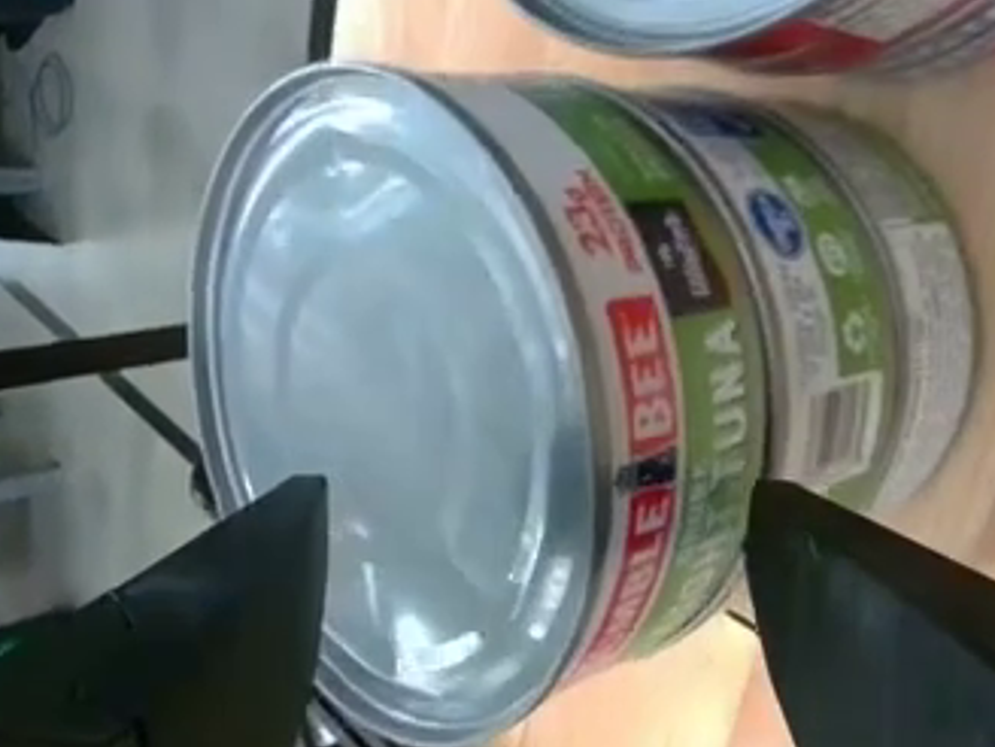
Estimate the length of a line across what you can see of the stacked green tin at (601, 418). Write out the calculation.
Real span ≈ 12.0 cm
Edges: (194, 394), (954, 440)
Span in the image = sqrt((954 - 194)^2 + (440 - 394)^2) = 761 px
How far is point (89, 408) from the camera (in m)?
2.676
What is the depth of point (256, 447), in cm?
14.7
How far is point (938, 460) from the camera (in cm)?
15.8
